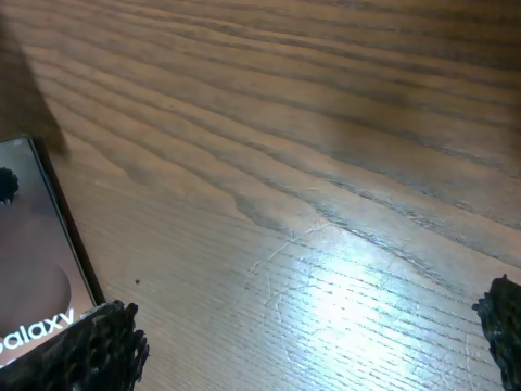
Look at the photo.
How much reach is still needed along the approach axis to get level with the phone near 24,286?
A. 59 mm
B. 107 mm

B

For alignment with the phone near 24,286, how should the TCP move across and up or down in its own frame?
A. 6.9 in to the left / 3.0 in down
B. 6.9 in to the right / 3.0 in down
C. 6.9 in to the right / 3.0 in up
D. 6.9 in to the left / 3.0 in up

A

